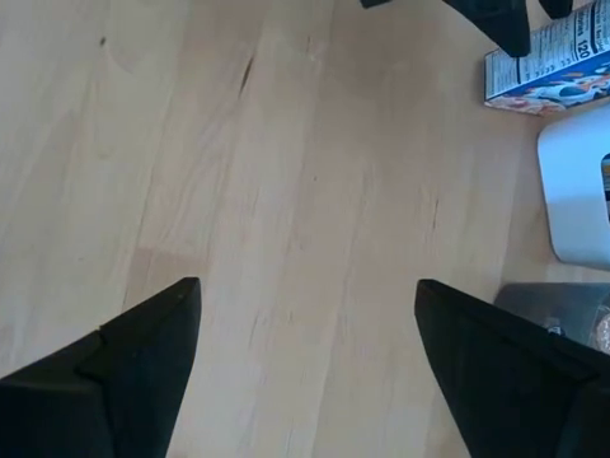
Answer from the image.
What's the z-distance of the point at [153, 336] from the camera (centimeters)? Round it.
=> The camera is 7cm from the point at [153, 336].
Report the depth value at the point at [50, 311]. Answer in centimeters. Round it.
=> 22cm, roughly.
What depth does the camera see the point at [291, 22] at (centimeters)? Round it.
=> That's 28cm.
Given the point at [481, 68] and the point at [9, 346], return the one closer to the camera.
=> I'd say the point at [9, 346].
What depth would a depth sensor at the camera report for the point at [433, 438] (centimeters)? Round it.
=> Approximately 32cm.
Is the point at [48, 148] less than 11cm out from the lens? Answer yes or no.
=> No.
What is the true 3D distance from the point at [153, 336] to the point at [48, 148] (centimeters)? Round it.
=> Straight line: 20cm.
